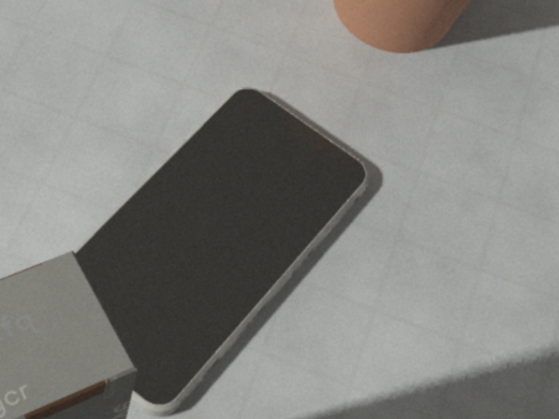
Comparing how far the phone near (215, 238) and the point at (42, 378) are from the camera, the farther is the phone near (215, 238).
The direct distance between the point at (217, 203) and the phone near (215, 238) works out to 1.7 cm.
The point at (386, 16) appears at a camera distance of 60.3 cm.
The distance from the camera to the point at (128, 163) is 56.9 cm.
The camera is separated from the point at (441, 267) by 57.1 cm.
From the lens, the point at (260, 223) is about 55.6 cm away.
